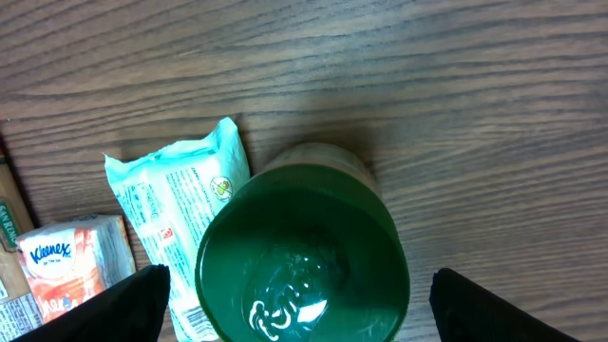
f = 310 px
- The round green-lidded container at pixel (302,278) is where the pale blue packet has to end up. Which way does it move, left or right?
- right
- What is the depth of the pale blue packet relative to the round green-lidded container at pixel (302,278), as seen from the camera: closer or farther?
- farther
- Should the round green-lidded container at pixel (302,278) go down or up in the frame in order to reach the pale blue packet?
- up
